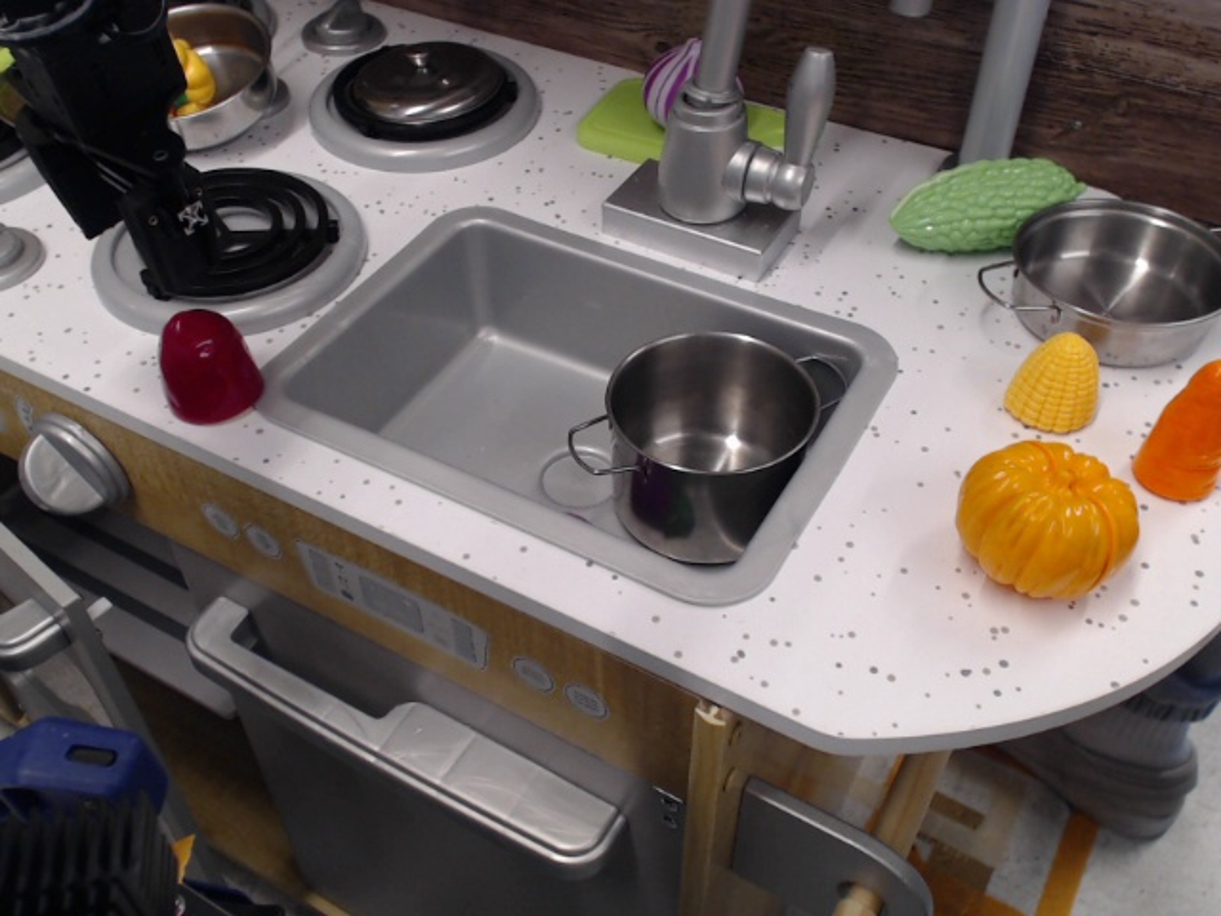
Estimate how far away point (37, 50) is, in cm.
38.0
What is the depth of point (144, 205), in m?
0.409
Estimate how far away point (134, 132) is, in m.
0.411
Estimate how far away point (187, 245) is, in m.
0.445
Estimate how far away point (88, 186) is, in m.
0.464
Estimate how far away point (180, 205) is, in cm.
41.2
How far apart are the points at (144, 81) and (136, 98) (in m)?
0.007
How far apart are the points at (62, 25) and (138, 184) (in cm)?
6.2
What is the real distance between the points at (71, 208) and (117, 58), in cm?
8.6
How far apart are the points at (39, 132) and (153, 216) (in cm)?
7.0
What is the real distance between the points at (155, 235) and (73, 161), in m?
0.067
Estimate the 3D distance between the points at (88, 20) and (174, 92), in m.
0.046
